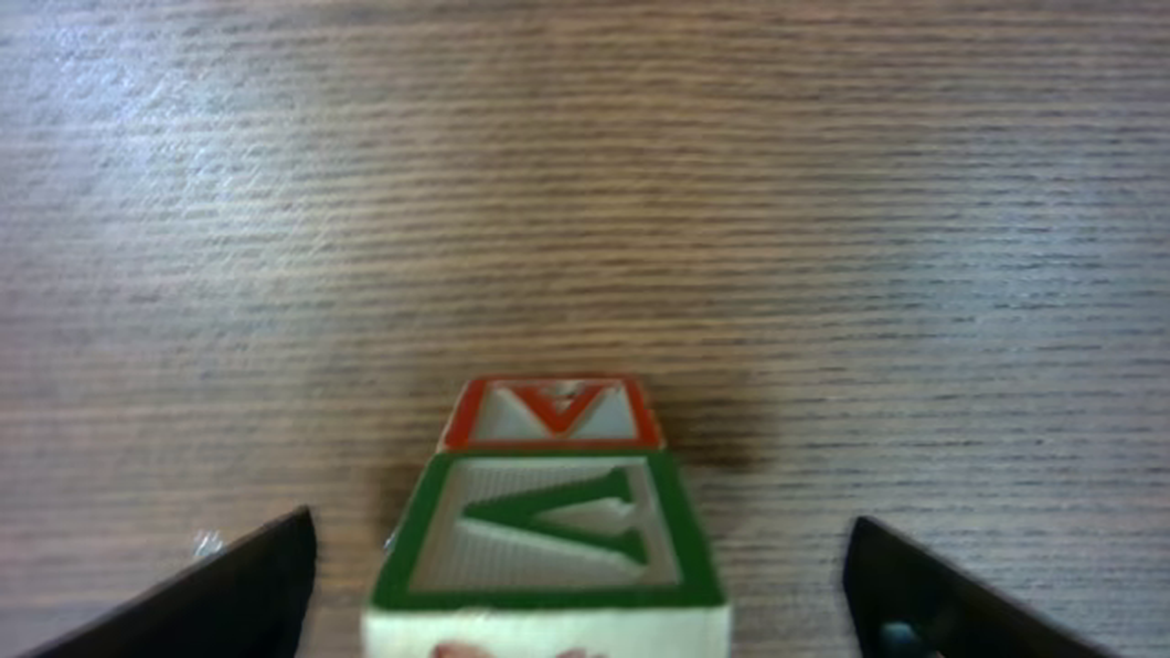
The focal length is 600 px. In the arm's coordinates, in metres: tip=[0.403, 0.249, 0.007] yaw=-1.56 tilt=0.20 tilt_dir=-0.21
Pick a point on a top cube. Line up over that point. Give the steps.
Top cube: pixel (574, 412)
Where the gripper would land: (574, 490)
Error right in the image: about 0.000 m
Error up in the image: about 0.022 m
Image right, in the arm's axes = (cos(yaw), sin(yaw)) = (cos(-1.56), sin(-1.56)) = (0.011, -1.000)
Image up, in the arm's axes = (-sin(yaw), cos(yaw)) = (1.000, 0.011)
Move = error right * image right + error up * image up = 0.000 * (0.011, -1.000) + 0.022 * (1.000, 0.011) = (0.022, 0.000) m
New position = tip + move = (0.403, 0.249) + (0.022, 0.000) = (0.425, 0.249) m
Distance to move = sqrt(0.022^2 + 0.000^2) = 0.022 m
Lined up to begin with (within 0.02 m)? 0.022 >= 0.02, so no
